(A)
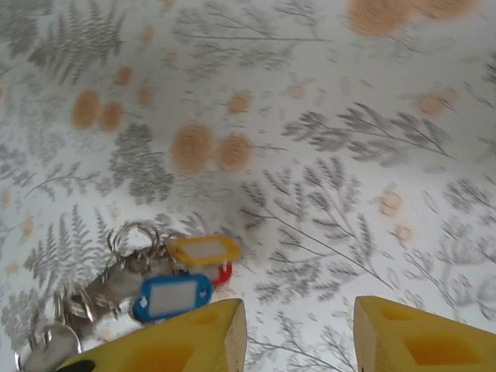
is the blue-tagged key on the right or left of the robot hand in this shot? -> Left.
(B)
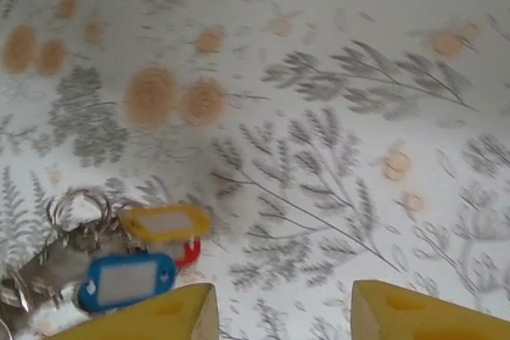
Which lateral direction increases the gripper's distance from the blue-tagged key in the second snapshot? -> Right.
